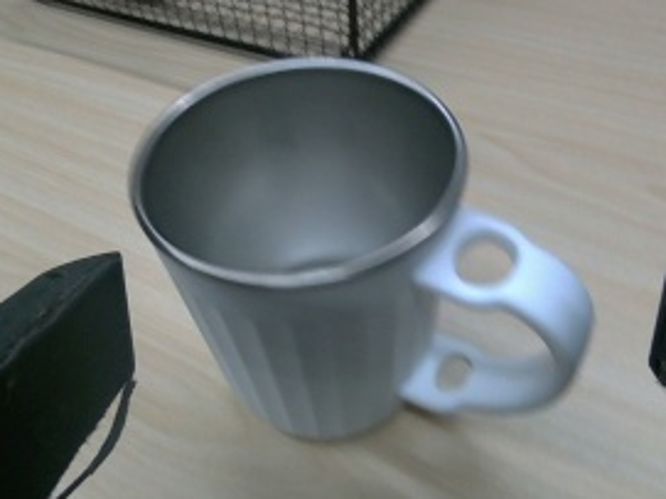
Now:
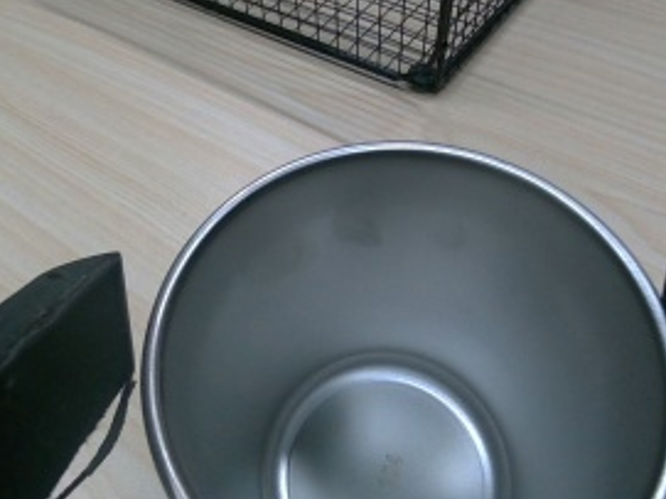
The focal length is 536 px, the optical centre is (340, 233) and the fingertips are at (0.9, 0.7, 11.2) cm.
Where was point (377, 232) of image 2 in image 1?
[293, 140]
